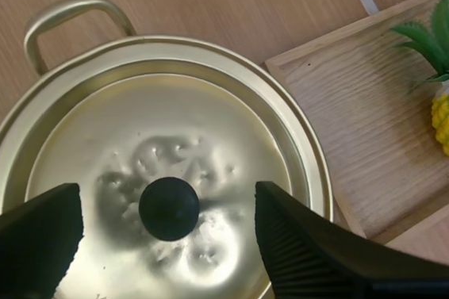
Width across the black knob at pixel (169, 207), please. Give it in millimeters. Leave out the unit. 25
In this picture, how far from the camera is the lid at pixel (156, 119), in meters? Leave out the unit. 0.155
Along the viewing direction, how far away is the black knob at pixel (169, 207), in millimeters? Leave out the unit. 123
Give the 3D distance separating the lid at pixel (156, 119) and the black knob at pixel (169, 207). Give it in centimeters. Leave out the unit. 4.8
